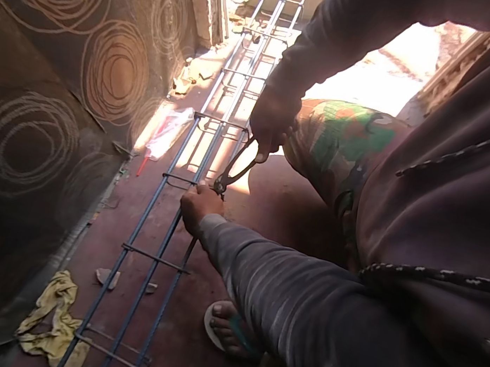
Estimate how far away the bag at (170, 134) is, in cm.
87.1
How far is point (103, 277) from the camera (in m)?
0.686
